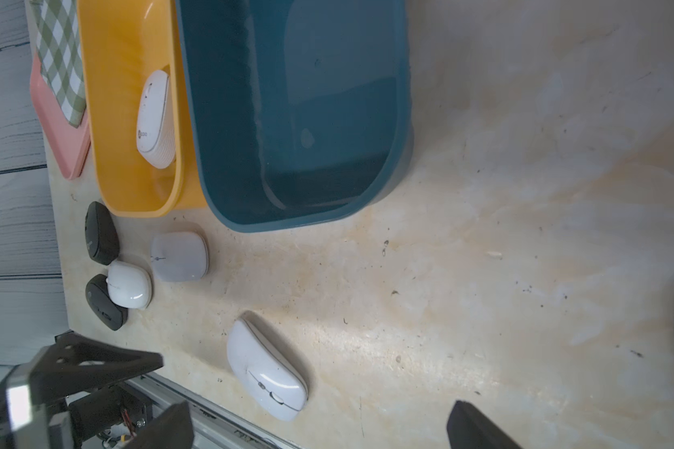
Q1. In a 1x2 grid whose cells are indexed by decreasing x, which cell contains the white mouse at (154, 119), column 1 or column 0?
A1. Column 1.

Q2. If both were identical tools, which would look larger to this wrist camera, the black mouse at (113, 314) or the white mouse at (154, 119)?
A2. The white mouse.

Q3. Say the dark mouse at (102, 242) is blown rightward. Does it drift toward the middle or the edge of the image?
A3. The middle.

